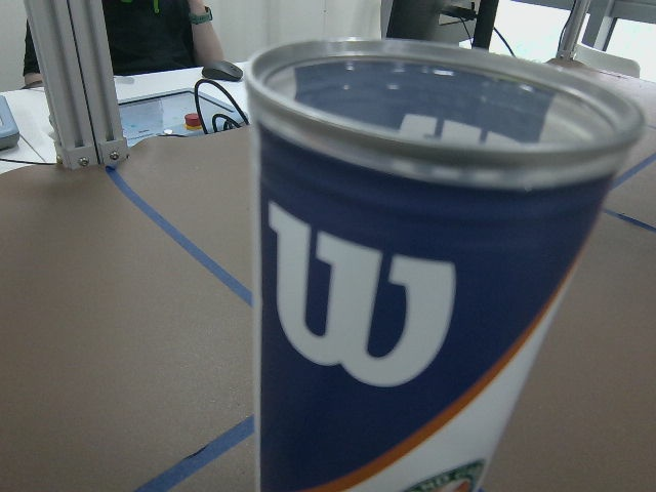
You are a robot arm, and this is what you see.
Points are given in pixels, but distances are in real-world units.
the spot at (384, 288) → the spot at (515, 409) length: 22 centimeters
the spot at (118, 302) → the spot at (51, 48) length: 26 centimeters
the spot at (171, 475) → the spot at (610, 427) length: 25 centimeters
